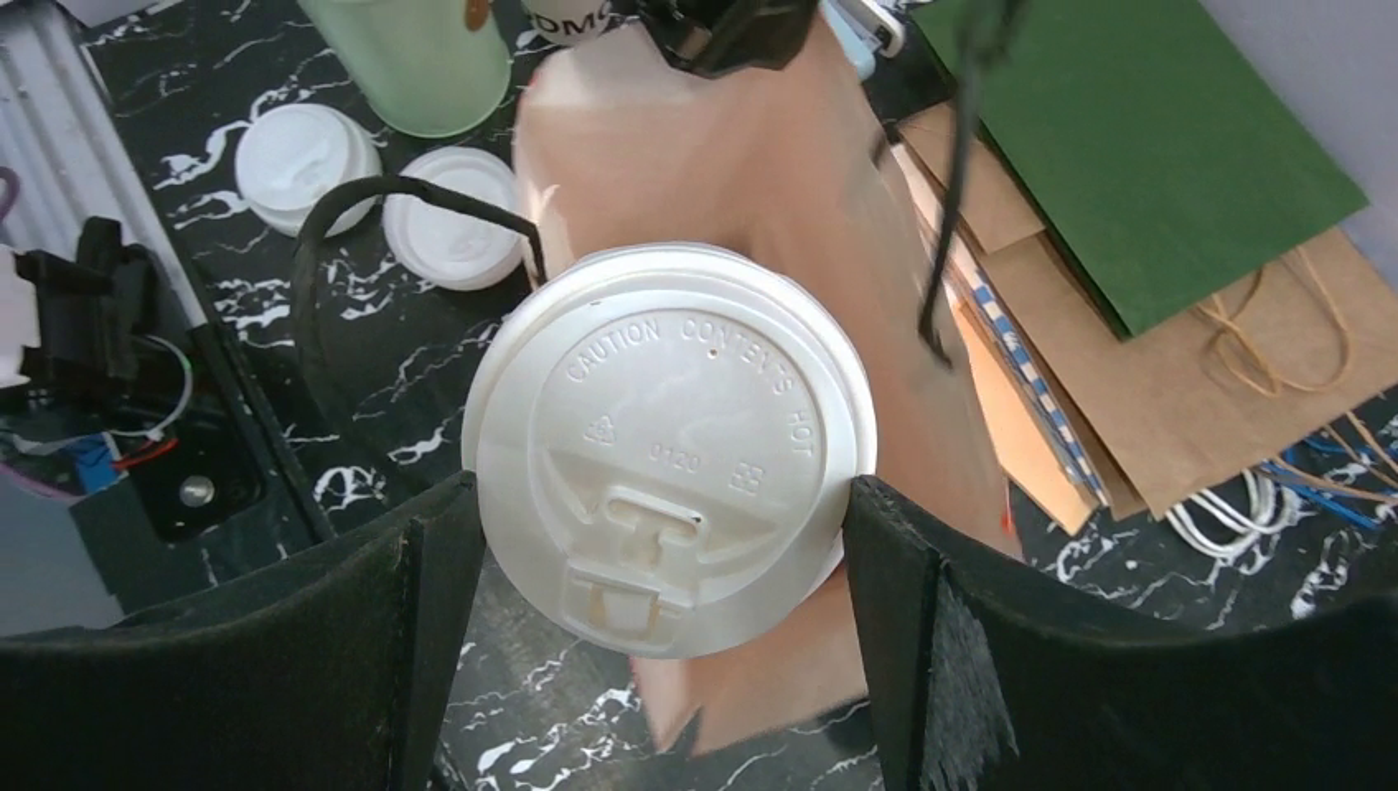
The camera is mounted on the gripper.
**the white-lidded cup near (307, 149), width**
8.6 centimeters

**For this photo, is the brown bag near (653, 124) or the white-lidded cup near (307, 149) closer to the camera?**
The brown bag

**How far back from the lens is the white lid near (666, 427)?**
14.0 centimeters

